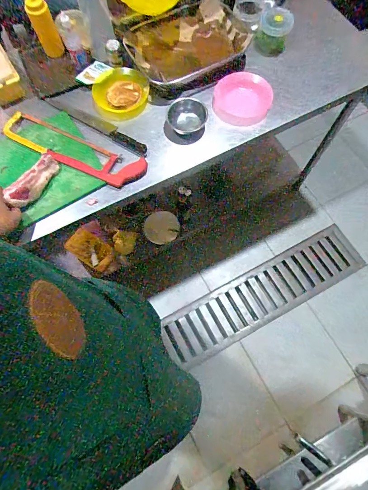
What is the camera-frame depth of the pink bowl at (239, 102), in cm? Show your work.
Opposite edges: (212, 99), (273, 99)
True span across the line of sight ≈ 18.7 cm
Apparent span = 273 - 212 = 61 px
Focal length ≈ 300 px
Depth = focal length · true span / apparent span = 300 · 18.7 / 61 = 92.0 cm
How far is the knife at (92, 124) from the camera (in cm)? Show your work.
Opposite edges: (46, 98), (146, 156)
True span across the line of sight ≈ 35.5 cm
Apparent span = √((146 - 46)² + (156 - 98)²) = 116 px
Depth = focal length · true span / apparent span = 300 · 35.5 / 116 = 91.8 cm
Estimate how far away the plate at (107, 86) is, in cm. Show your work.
Opposite edges: (91, 93), (149, 93)
True span across the line of sight ≈ 18.1 cm
Apparent span = 149 - 91 = 58 px
Depth = focal length · true span / apparent span = 300 · 18.1 / 58 = 93.6 cm
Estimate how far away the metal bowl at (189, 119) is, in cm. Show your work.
Opposite edges: (166, 116), (207, 116)
True span across the line of sight ≈ 12.2 cm
Apparent span = 207 - 166 = 41 px
Depth = focal length · true span / apparent span = 300 · 12.2 / 41 = 89.3 cm
